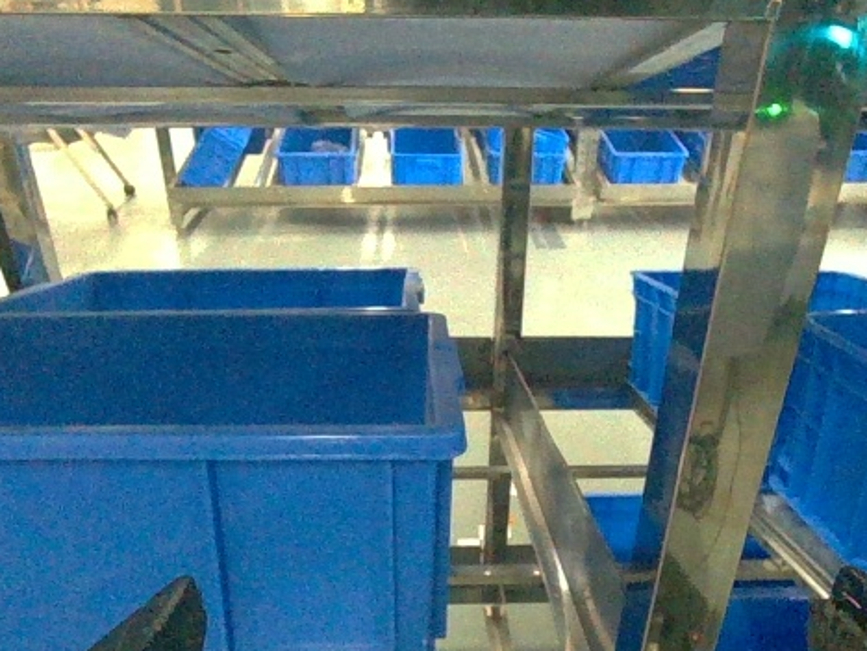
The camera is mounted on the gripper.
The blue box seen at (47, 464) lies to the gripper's left.
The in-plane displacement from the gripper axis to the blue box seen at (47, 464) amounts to 21.9 centimetres left and 15.0 centimetres down.
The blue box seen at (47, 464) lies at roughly 39.0 centimetres from the camera.
